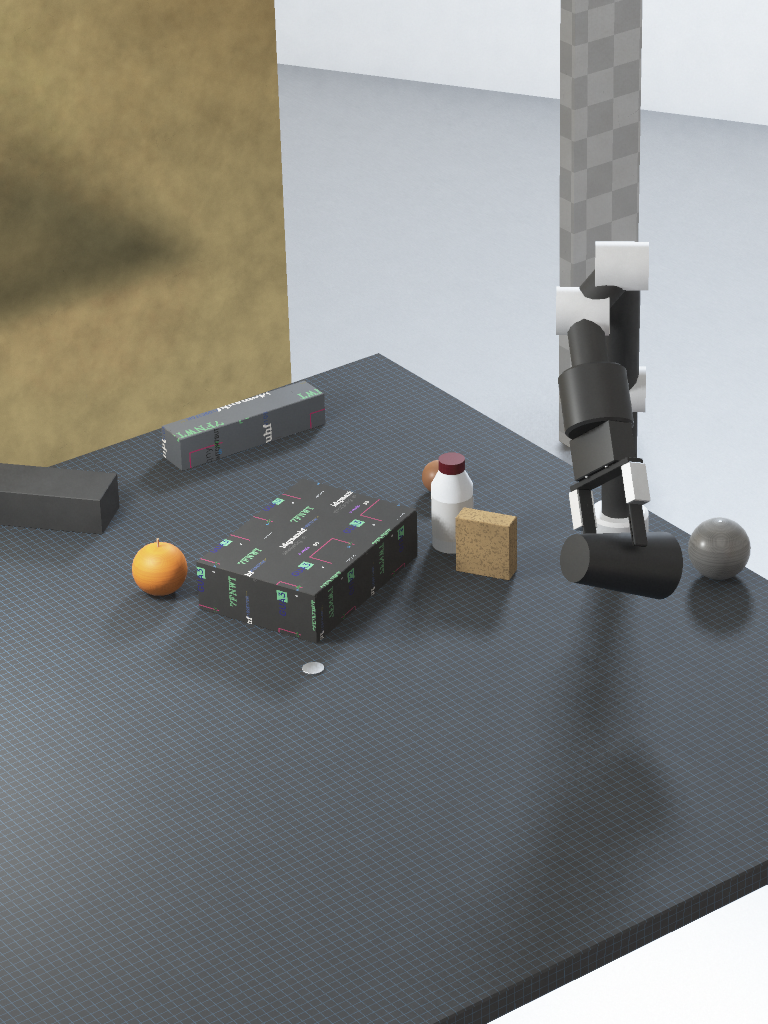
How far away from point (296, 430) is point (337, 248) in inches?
95.90

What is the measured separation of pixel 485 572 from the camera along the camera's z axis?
3.37m

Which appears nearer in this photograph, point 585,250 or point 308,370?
point 585,250

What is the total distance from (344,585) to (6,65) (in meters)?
0.83

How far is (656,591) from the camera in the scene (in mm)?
3125

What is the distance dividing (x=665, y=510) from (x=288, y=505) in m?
1.80

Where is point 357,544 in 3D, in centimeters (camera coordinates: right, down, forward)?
(-2.9, 3.6, 332.1)

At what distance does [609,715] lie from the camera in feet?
10.24

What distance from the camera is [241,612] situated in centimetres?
329.6

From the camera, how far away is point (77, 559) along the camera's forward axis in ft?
11.26

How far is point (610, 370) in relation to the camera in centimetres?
314.8

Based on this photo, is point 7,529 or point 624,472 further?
point 7,529

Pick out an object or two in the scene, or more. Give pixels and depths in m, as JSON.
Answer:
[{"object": "box", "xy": [486, 543], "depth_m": 3.353}, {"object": "cup", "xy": [624, 563], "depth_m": 3.088}]

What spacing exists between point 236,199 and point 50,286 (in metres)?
0.29

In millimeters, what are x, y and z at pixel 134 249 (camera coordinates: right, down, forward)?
(-320, -337, 3863)

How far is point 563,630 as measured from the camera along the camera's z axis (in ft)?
10.73

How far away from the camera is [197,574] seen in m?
3.31
